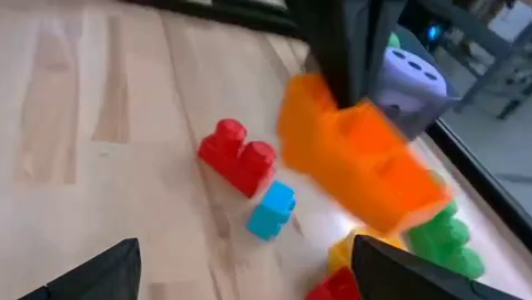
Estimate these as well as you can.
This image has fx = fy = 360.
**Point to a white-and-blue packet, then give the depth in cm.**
not in view

